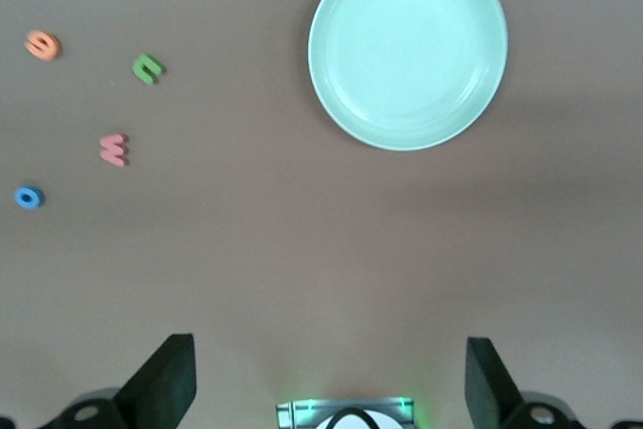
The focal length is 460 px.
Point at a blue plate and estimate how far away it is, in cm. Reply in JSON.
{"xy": [408, 35], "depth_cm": 47.1}
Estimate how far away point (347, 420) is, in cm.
64.0
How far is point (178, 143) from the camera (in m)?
0.507
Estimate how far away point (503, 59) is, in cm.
46.2
